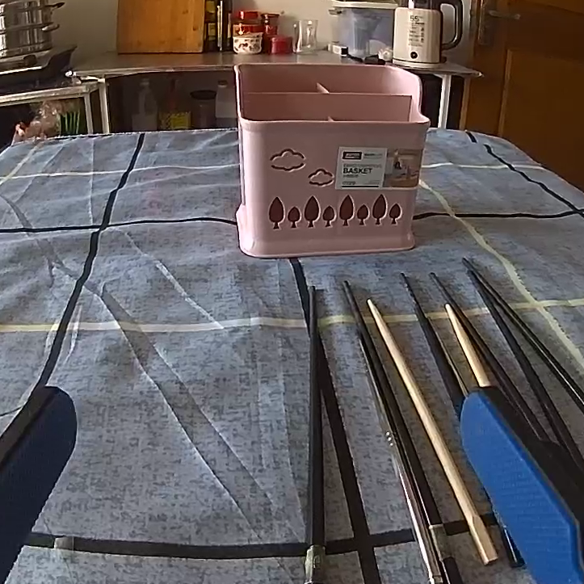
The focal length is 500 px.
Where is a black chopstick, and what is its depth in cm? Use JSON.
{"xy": [314, 565], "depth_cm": 16.8}
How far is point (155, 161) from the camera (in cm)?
59.2
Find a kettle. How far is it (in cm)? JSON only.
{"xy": [418, 18], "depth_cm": 126.3}
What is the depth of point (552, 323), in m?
0.306
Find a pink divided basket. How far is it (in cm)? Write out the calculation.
Pixel: (332, 138)
Opposite edges: (241, 160), (421, 158)
Size in pixels = √((421 − 241)² + (160 − 158)²) = 180 px
Actual size ≈ 14.0 cm
Depth = focal length × actual size ÷ size in pixels = 500 × 14.0 ÷ 180 = 38.9 cm
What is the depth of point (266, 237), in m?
0.393
